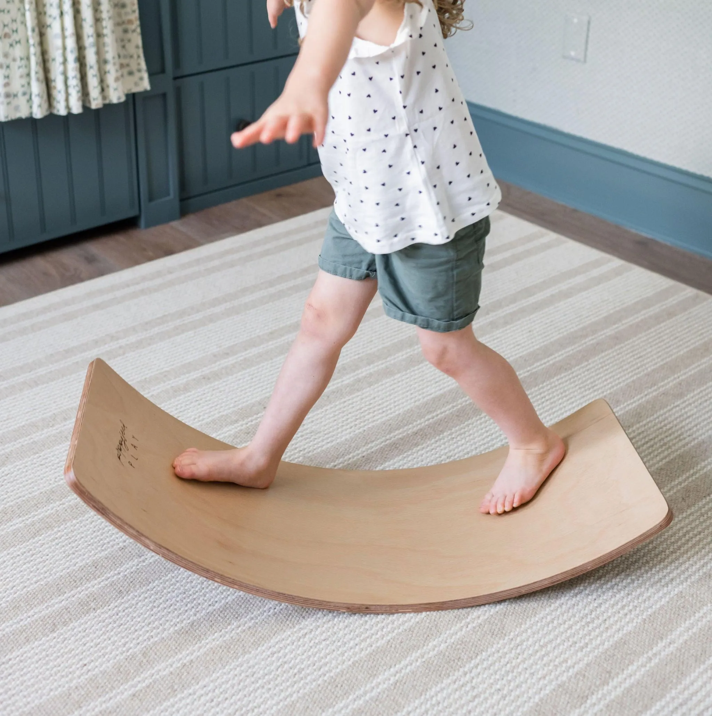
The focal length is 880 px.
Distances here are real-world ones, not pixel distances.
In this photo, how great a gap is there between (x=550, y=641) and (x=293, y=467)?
45 cm

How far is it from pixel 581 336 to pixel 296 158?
3.67 feet

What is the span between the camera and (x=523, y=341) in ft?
5.57

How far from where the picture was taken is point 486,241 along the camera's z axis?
203cm

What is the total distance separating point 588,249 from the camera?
6.81ft

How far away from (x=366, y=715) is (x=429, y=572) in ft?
0.69

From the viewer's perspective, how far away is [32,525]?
122 centimetres

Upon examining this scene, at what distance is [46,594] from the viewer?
111 cm

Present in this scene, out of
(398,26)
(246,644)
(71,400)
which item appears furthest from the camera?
(71,400)

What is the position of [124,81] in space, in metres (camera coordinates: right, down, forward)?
(-0.52, -0.62, 1.98)

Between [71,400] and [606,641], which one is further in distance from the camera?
[71,400]

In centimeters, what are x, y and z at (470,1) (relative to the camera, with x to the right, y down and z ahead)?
(33, -102, 252)

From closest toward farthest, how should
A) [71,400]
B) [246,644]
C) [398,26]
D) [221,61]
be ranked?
[398,26], [246,644], [71,400], [221,61]

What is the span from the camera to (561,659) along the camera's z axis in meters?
1.03

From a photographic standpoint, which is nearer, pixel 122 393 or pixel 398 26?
pixel 398 26

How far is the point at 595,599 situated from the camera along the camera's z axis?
1.11m

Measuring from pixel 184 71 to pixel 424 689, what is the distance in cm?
165

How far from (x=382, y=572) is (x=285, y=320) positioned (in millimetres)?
756

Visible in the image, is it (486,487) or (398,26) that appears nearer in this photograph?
(398,26)

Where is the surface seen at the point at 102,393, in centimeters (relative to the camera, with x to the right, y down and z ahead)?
(-33, 5, 114)

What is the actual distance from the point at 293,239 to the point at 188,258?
26 centimetres

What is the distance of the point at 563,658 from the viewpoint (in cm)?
103

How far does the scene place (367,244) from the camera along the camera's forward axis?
990mm
